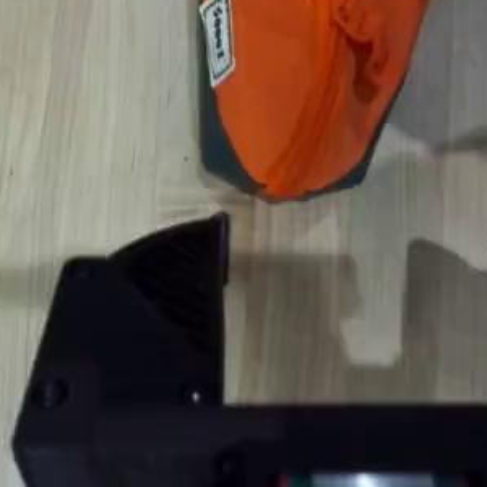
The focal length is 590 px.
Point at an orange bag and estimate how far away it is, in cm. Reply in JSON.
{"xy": [309, 39], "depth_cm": 20.8}
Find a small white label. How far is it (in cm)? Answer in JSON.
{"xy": [215, 8], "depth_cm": 25.3}
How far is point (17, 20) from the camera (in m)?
0.295
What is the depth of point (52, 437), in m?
0.111
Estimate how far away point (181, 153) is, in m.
0.287
